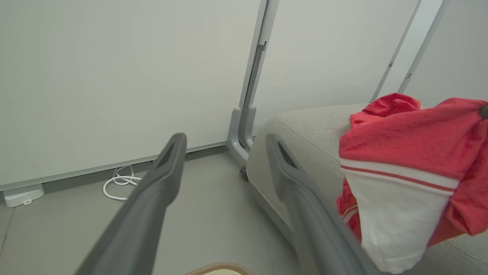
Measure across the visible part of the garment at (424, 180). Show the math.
True size ≈ 14.5 cm
Edges: (421, 256), (427, 108)
Apparent size = sqrt((427 - 421)^2 + (256 - 108)^2) = 148 px
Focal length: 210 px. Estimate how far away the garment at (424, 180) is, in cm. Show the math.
Depth = focal length * true size / apparent size = 210 * 14.5 / 148 = 20.6 cm
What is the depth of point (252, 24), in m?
0.716
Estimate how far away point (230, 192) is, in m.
0.771
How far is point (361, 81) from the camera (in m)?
1.289
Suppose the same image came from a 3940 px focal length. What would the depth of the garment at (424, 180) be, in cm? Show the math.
Depth = focal length * true size / apparent size = 3940 * 14.5 / 148 = 386.0 cm
